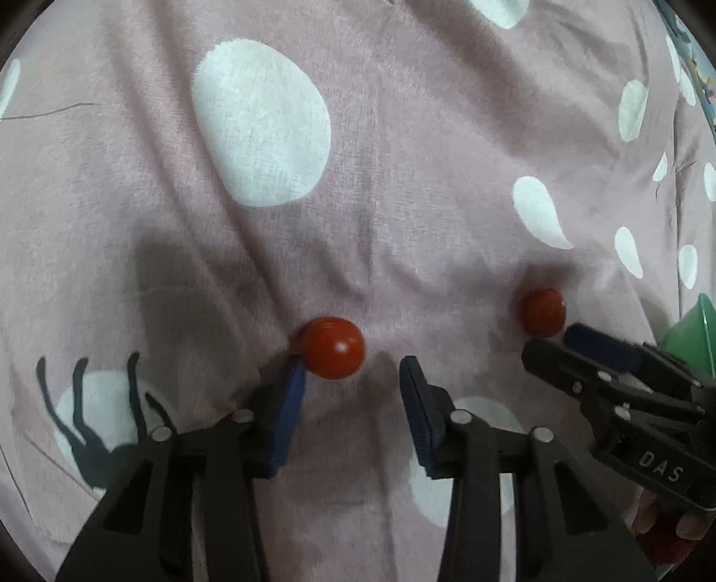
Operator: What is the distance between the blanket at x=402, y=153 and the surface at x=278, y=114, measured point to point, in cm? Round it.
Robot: It comes to 6 cm.
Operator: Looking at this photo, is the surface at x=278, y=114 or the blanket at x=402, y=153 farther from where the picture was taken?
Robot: Looks like the blanket at x=402, y=153.
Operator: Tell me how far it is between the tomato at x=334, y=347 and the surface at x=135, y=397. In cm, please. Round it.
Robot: I get 8 cm.
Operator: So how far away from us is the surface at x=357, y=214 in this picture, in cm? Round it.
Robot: About 11 cm from the camera.
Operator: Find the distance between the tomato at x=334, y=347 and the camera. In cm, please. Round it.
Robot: It's about 11 cm away.
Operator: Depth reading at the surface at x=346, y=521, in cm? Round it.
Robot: That's 9 cm.
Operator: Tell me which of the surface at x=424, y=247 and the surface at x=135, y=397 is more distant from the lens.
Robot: The surface at x=424, y=247 is farther.
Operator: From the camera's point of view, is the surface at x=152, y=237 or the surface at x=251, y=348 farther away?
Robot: The more distant is the surface at x=251, y=348.
